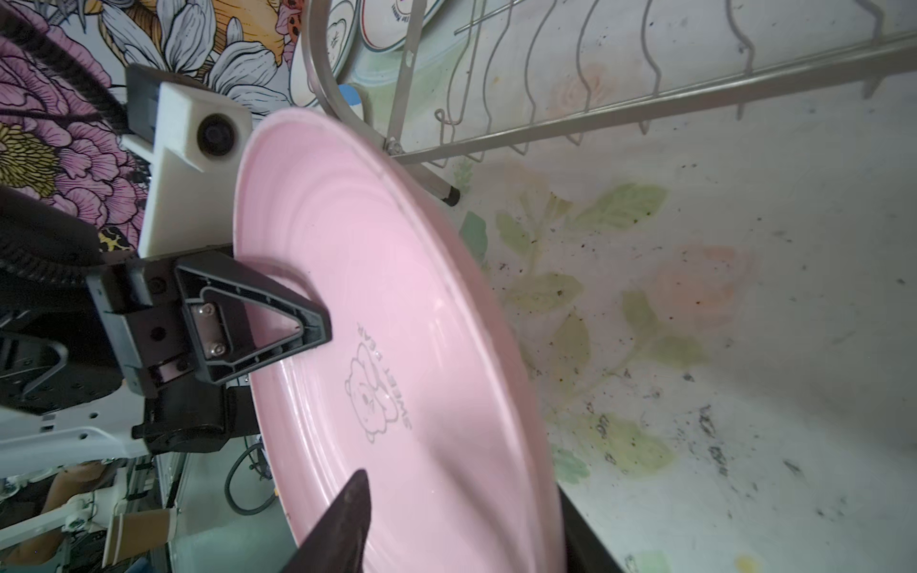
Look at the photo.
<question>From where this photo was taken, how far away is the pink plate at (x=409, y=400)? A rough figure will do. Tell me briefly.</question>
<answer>12 centimetres or so.</answer>
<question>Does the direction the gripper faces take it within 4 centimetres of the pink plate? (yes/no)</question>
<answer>Yes.</answer>
